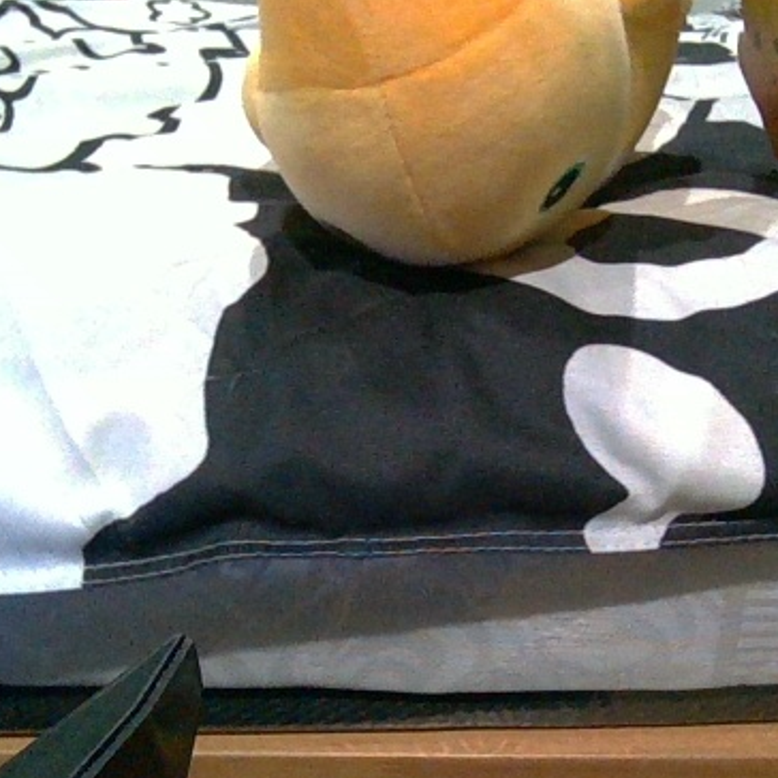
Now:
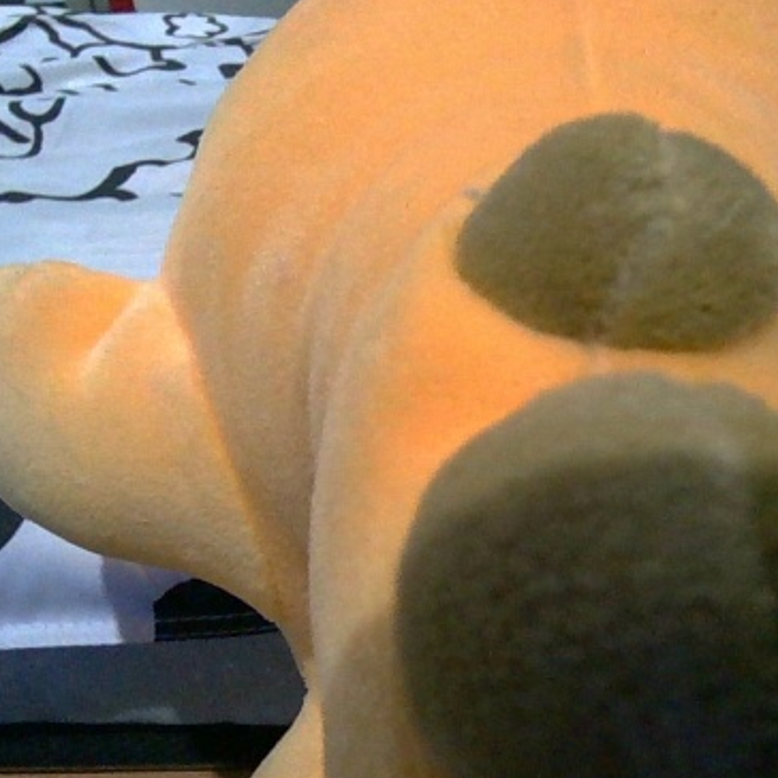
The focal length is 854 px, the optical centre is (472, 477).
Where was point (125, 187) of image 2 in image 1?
[90, 159]
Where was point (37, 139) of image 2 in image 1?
[8, 116]
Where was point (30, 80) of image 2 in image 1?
[8, 61]
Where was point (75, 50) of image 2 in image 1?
[56, 33]
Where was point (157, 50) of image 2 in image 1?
[137, 34]
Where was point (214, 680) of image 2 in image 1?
[155, 639]
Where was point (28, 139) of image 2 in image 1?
out of view
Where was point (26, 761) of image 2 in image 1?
out of view
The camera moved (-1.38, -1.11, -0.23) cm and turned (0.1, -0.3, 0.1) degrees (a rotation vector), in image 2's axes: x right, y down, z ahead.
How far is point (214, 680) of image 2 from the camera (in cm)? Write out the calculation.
Match in image 1: (155, 639)
Lens distortion: small
Corrected for the turn = (155, 639) rotated by (-0.1, 0.3, -0.1) degrees = (160, 641)
Shift in x = 160 - 214 = -54 px
Pixels from centre = 160 - 472 = -312 px
Depth = (focal length · move right - pixels from centre · move ahead) / shift = (854 · (-1.38) - (-312) · (-0.23)) / (-54) = (-1178.52 - 71.76) / (-54) = -1250.28 / (-54) = 23.2 cm
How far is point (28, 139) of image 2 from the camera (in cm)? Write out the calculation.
Match in image 1: out of view, so can't triangulate
Depth ≈ 48.1 cm
